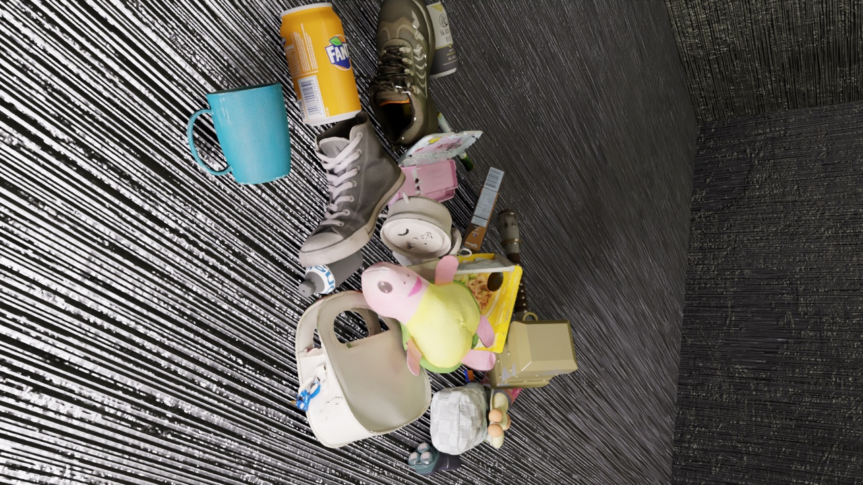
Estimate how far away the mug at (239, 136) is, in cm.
69.6
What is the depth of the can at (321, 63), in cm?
79.9
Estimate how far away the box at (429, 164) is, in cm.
101.1
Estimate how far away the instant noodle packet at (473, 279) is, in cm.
99.1
